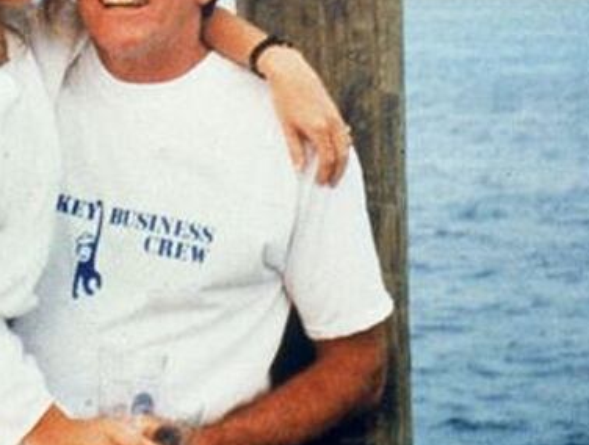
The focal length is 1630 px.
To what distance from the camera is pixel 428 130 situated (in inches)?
1559

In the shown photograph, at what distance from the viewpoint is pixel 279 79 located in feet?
11.6

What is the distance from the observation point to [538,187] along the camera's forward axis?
29564mm

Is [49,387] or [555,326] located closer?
[49,387]

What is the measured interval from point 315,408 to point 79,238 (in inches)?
25.8

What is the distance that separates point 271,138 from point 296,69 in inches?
7.5

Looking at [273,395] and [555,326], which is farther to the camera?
[555,326]

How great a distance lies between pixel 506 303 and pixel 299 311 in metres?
15.5

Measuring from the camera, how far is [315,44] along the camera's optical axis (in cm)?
373

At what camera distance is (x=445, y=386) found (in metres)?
15.0

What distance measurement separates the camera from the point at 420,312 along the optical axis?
60.7 feet

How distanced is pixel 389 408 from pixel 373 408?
6cm

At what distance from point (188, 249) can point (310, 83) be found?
0.45m

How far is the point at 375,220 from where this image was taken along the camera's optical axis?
3.81m

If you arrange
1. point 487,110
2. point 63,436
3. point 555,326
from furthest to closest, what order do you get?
point 487,110 → point 555,326 → point 63,436

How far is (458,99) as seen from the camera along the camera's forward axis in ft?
166

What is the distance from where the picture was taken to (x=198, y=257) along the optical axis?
359 cm

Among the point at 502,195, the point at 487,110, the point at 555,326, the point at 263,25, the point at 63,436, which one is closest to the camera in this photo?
the point at 63,436

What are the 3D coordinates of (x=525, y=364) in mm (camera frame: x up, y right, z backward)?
(-1376, 2239, -15933)

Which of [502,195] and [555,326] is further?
[502,195]

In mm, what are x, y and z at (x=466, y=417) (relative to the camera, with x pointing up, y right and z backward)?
(-1661, 1459, -13966)

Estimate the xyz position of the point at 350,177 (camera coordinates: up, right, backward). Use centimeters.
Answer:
(10, 12, -364)

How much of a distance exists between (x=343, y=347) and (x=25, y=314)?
2.36 ft
